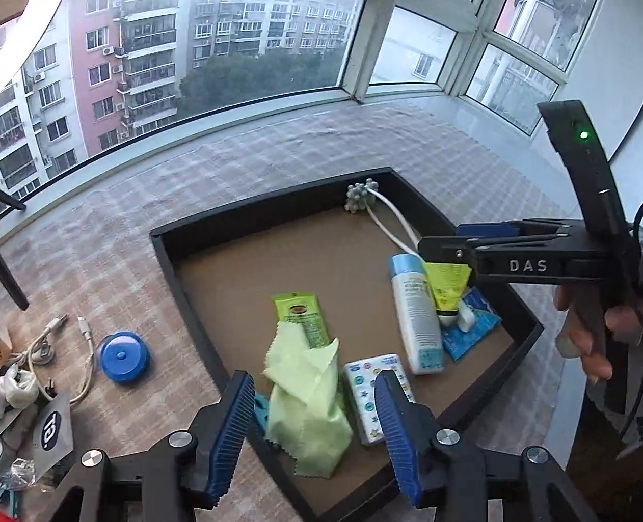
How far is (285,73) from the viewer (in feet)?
1.980

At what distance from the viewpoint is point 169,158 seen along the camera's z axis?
0.451 metres

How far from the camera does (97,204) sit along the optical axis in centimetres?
35.9

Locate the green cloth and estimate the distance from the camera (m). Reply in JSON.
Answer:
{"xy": [309, 398], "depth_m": 0.231}

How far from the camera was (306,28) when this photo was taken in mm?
544

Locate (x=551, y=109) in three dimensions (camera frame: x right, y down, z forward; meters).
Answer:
(0.124, -0.087, 0.122)

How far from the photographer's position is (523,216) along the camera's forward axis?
594mm

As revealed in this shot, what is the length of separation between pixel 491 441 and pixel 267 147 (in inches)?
21.39

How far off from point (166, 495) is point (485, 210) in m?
0.638

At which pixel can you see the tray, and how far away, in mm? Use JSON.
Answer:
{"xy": [168, 266], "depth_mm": 267}

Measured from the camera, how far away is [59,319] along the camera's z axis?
240mm

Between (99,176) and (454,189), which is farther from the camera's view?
(454,189)

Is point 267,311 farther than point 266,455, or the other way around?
point 267,311

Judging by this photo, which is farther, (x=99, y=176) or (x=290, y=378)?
(x=99, y=176)

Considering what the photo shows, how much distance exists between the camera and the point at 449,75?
1.119 meters

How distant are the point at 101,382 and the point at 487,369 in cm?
41.4

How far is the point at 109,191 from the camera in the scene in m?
0.380

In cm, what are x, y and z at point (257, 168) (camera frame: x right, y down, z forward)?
(-9.9, -14.7, 47.0)

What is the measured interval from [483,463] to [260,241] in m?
0.338
